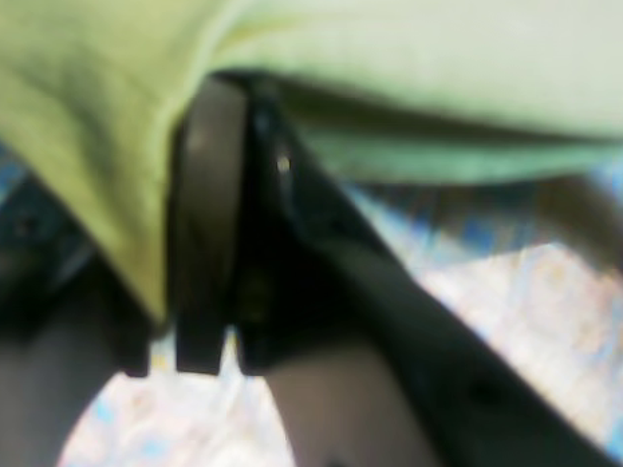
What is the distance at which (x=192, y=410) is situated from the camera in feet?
1.263

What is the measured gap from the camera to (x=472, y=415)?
0.216ft

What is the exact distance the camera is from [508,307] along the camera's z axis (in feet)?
1.786

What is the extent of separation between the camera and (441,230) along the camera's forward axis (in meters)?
0.531

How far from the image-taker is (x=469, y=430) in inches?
2.53

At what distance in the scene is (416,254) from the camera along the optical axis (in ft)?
1.678

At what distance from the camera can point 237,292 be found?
0.105m

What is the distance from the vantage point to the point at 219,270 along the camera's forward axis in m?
0.103

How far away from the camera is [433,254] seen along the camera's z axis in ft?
1.709
